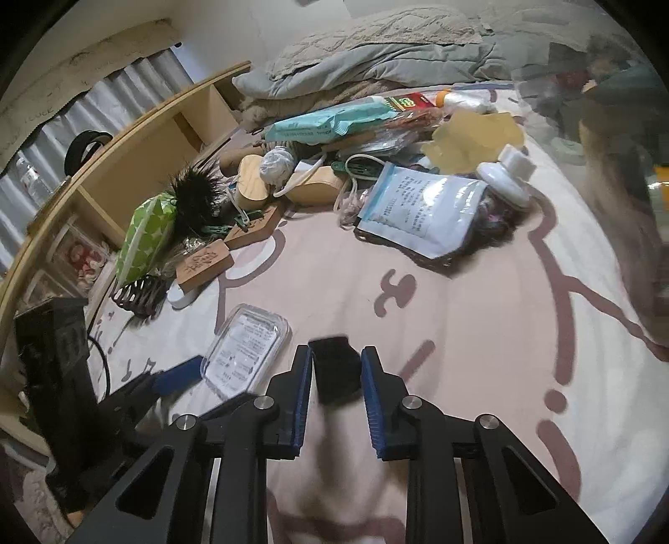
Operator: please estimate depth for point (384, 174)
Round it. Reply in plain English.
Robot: The depth is 8 in.
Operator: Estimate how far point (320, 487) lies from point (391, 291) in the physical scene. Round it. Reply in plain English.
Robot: Best guess: 5 in.
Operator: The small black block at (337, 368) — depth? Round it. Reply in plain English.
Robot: That's 5 in.
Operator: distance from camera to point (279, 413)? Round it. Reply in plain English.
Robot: That's 3 in.
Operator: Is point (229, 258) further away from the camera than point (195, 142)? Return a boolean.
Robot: false
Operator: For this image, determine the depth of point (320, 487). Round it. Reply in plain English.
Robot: The depth is 4 in.
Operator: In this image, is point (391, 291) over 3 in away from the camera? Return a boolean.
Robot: true
